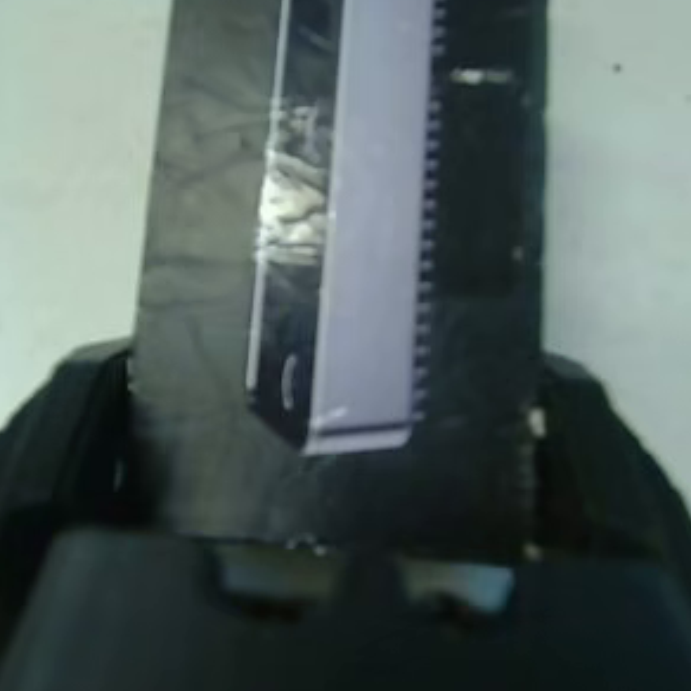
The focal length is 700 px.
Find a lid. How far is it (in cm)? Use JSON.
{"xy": [344, 181], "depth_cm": 10.1}
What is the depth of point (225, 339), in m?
0.10
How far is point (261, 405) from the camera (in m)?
0.10
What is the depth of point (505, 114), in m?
0.10
